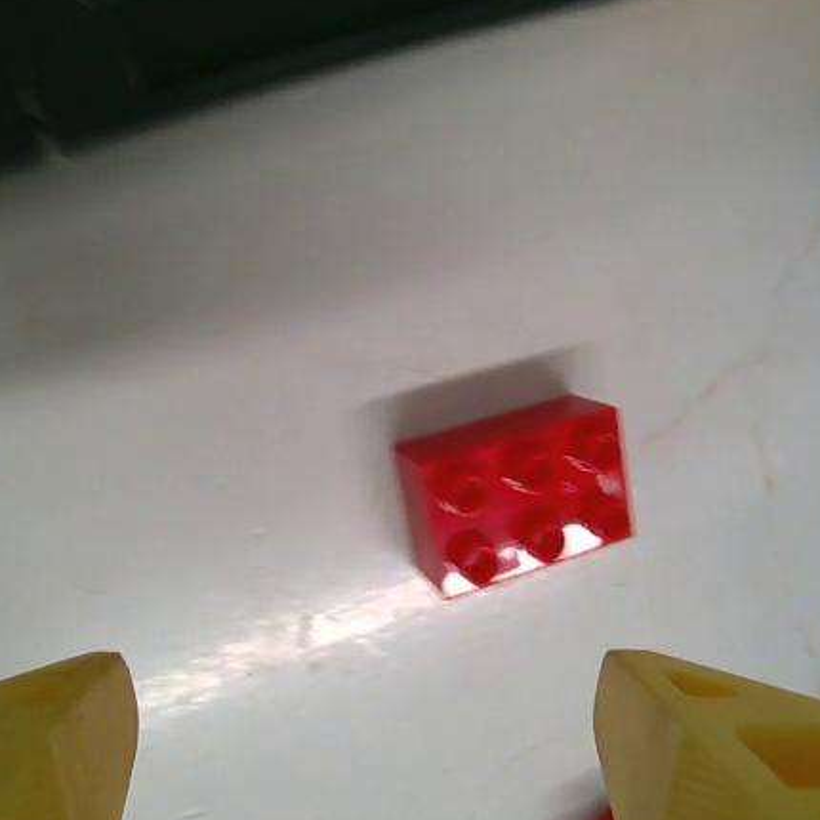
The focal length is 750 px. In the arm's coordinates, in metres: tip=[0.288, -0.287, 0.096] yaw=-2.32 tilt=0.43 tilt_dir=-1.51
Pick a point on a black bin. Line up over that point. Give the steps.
Black bin: at (123, 52)
Spot straight below the gripper: (259, 524)
Gap right in the image ≈ -0.025 m
Gap up in the image ≈ 0.085 m
Image right, in the arm's axes = (cos(yaw), sin(yaw)) = (cos(-2.32), sin(-2.32)) = (-0.681, -0.732)
Image up, in the arm's axes = (-sin(yaw), cos(yaw)) = (0.732, -0.681)
Move = gap right × image right + gap up × image up = -0.025 × (-0.681, -0.732) + 0.085 × (0.732, -0.681) = (0.079, -0.040) m
Goal = tip + move = (0.288, -0.287) + (0.079, -0.040) = (0.367, -0.327) m
Distance to move = √(0.079² + (-0.040)²) = 0.089 m
Lined up before moving (within 0.02 m)? 0.089 ≥ 0.02, so no
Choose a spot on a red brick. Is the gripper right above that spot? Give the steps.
Red brick: at (519, 494)
Spot straight below the gripper: (259, 524)
Gap right in the image ≈ 0.053 m
Gap up in the image ≈ 0.007 m
Image right, in the arm's axes = (cos(yaw), sin(yaw)) = (cos(-2.32), sin(-2.32)) = (-0.681, -0.732)
Image up, in the arm's axes = (-sin(yaw), cos(yaw)) = (0.732, -0.681)
Move = gap right × image right + gap up × image up = 0.053 × (-0.681, -0.732) + 0.007 × (0.732, -0.681) = (-0.031, -0.044) m
Goal = tip + move = (0.288, -0.287) + (-0.031, -0.044) = (0.257, -0.331) m
Distance to move = √((-0.031)² + (-0.044)²) = 0.054 m
Lined up (within 0.02 m)? 0.054 ≥ 0.02, so no
